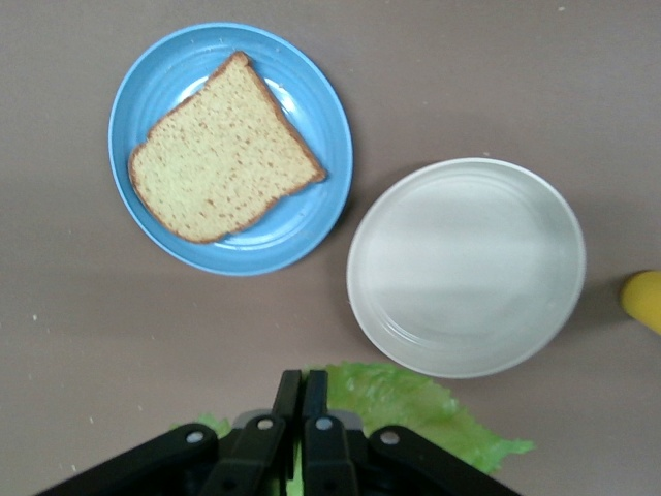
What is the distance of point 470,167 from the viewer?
0.320 metres

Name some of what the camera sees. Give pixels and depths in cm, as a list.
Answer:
- ruffled green lettuce leaf (413, 403): 15.7 cm
- yellow squeeze bottle (642, 300): 33.8 cm
- blue plate (300, 221): 34.8 cm
- cream plate (465, 270): 35.9 cm

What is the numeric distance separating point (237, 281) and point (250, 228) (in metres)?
0.058

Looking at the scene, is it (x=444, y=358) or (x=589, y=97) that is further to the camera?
(x=444, y=358)

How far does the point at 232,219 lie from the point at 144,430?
0.278 metres

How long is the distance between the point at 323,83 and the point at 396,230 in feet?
0.438

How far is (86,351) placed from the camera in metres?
0.415

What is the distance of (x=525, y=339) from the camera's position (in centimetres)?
36.1

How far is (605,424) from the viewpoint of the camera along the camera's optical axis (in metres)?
0.406

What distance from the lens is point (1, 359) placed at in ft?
1.392

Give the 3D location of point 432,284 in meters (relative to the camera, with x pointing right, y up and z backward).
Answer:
(0.090, -0.032, -0.364)

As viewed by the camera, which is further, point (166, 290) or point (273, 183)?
point (166, 290)

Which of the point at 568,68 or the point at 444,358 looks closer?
the point at 568,68

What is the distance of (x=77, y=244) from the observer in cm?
38.0

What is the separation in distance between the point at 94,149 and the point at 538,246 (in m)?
0.401

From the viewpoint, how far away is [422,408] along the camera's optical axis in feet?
0.513

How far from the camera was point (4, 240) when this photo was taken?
0.383m

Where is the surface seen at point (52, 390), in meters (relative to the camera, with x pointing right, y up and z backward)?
(-0.307, -0.153, -0.432)
